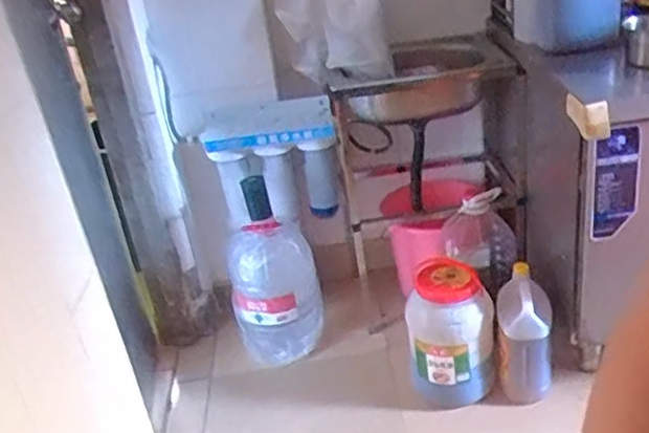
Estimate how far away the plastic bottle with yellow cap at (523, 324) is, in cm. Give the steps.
Edges: (521, 261), (528, 404)
True span ≈ 35.2 cm
Span in the image = √((528 − 521)² + (404 − 261)²) = 143 px
Focal length ≈ 710 px
Depth = focal length × true span ÷ span in the image = 710 × 35.2 ÷ 143 = 174.8 cm
